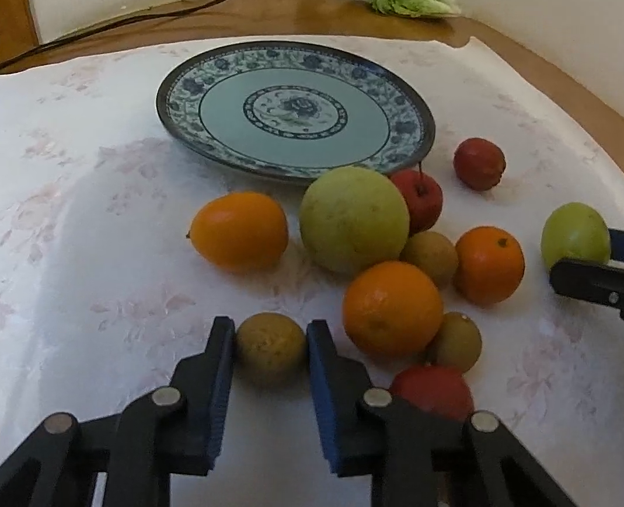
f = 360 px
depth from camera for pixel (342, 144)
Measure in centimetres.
20.1 cm
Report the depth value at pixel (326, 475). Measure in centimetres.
10.4 cm
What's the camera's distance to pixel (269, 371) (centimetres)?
10.8 cm
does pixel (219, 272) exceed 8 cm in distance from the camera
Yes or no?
yes
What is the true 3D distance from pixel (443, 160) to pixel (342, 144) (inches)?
2.8 in
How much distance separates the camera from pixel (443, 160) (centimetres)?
21.7 cm
